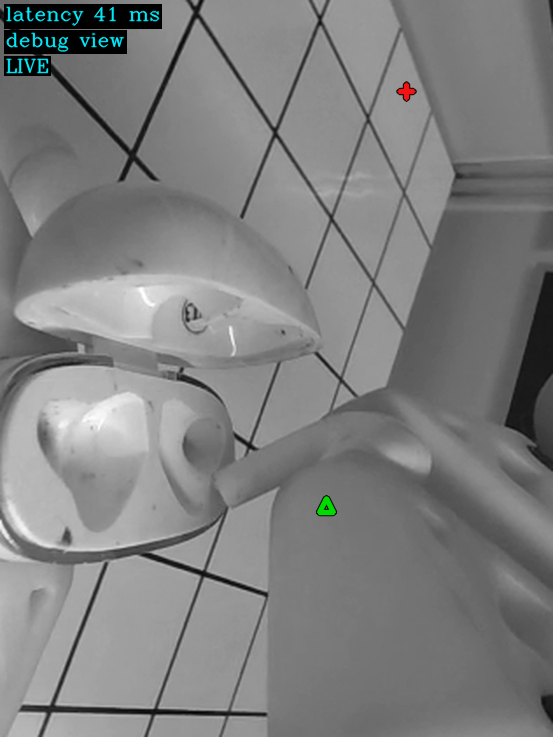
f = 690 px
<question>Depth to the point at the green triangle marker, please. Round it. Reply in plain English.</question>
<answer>The depth is 0.08 m.</answer>
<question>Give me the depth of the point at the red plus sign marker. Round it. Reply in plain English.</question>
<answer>Roughly 0.66 m.</answer>
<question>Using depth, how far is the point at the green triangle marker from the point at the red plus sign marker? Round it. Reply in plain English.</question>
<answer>It's about 0.65 m.</answer>
